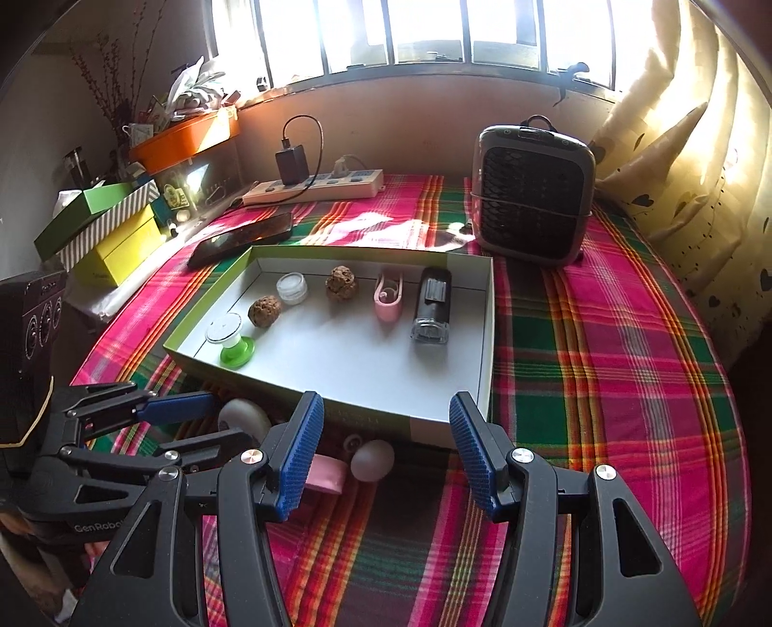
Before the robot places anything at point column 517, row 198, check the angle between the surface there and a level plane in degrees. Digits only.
81
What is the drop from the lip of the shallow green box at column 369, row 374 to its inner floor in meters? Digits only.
0.035
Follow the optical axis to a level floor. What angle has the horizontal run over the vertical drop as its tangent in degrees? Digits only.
46
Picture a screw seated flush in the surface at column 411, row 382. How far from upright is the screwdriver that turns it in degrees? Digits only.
0
